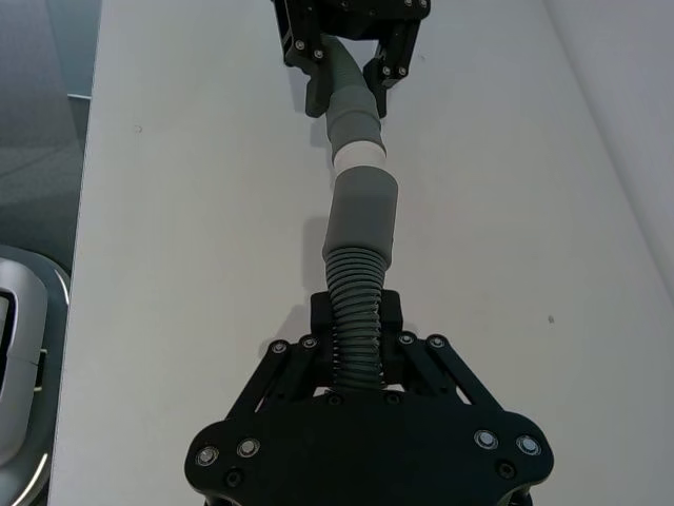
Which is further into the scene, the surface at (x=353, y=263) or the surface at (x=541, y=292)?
the surface at (x=541, y=292)
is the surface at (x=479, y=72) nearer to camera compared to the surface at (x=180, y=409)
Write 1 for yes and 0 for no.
0
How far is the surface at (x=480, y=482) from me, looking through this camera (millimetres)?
94 millimeters
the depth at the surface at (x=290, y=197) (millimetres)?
295 millimeters
